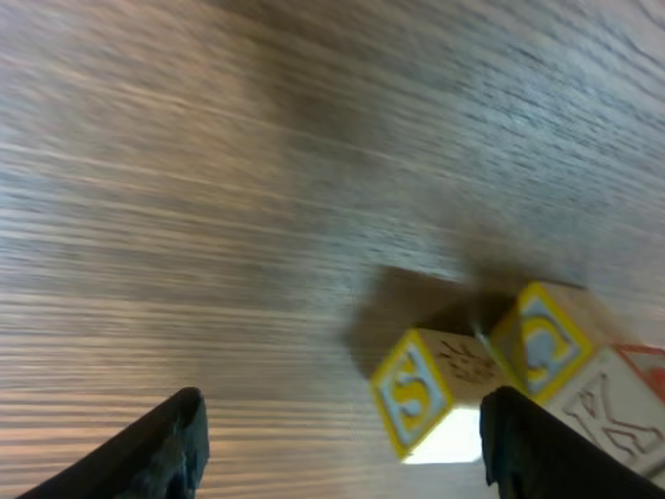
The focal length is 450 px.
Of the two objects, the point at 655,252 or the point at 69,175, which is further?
the point at 655,252

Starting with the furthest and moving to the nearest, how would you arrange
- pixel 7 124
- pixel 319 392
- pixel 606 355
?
pixel 319 392, pixel 606 355, pixel 7 124

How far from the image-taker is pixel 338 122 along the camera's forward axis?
0.090m

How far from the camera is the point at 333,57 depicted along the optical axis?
0.268 feet

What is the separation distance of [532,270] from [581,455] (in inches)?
3.22

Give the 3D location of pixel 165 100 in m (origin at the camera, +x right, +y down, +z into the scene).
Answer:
(-0.029, -0.026, 0.079)

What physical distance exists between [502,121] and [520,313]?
0.068 meters

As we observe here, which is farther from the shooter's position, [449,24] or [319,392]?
[319,392]

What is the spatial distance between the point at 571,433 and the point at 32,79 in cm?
10.2

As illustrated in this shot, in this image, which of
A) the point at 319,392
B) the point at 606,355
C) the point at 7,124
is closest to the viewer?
the point at 7,124

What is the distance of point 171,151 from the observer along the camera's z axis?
3.35 inches

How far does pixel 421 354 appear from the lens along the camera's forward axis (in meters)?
0.130

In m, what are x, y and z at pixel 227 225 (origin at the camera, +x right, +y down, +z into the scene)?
(-0.022, -0.005, 0.098)

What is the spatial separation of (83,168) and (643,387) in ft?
0.432

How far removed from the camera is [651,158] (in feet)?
0.392

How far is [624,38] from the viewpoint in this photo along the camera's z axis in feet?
0.309

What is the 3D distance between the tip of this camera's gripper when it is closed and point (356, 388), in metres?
0.058

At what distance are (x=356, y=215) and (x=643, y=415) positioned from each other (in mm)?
83

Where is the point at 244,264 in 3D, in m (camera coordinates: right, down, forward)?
(-0.020, 0.003, 0.106)

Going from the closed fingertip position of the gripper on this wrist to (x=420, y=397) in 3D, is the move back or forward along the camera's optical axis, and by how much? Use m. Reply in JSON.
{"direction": "forward", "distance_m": 0.032}

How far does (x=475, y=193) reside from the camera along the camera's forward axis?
0.364ft

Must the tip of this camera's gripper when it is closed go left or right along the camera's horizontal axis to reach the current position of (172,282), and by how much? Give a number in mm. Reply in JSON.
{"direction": "left", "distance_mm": 39}

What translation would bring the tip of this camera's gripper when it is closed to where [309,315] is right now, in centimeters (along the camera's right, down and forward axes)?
(-0.9, -1.6, 2.7)

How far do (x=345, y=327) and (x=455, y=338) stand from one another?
38mm

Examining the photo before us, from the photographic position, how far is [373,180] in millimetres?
101

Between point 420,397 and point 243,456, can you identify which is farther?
point 243,456

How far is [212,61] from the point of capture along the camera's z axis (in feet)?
0.252
